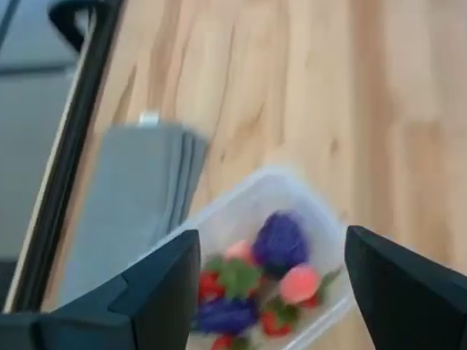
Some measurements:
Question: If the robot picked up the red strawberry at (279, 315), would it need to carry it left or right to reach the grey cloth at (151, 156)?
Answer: left

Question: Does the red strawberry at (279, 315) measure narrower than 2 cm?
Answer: no

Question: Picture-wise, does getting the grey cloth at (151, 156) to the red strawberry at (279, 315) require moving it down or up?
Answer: down

